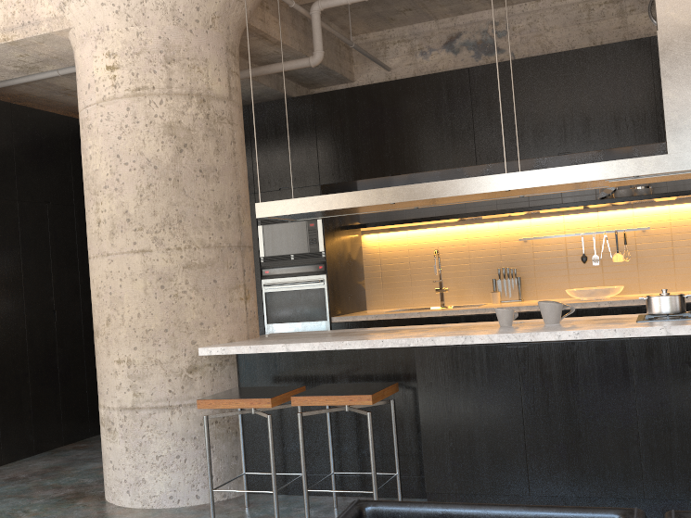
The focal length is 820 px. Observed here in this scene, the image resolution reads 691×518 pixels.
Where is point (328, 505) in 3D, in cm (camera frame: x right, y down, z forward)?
(-10, 142, 473)

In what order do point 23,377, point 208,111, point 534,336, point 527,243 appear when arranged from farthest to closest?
point 527,243 > point 23,377 > point 208,111 > point 534,336

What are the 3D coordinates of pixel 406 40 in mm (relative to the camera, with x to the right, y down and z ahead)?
(617, -2212, 8322)

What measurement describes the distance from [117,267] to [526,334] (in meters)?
2.48

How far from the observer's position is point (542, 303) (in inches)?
182

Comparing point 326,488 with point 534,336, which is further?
point 326,488

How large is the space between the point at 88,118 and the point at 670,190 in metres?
5.09

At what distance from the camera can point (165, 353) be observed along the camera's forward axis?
16.2ft

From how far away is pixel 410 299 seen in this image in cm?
831

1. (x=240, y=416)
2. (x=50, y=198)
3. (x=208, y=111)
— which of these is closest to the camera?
(x=240, y=416)

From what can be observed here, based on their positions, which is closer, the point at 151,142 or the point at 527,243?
the point at 151,142

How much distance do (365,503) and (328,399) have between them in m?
2.21

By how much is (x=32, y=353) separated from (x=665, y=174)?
5276 millimetres

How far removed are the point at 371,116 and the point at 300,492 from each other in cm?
364

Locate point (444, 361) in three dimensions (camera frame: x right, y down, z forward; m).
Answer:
(0.52, 0.54, 4.33)

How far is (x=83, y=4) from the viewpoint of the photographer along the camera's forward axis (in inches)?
198

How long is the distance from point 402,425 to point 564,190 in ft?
5.40

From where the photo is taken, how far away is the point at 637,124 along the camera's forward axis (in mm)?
6580

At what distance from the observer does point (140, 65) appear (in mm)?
4989

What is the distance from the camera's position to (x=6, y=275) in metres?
6.78

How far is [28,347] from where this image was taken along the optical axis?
696cm

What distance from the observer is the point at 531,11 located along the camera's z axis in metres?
7.88
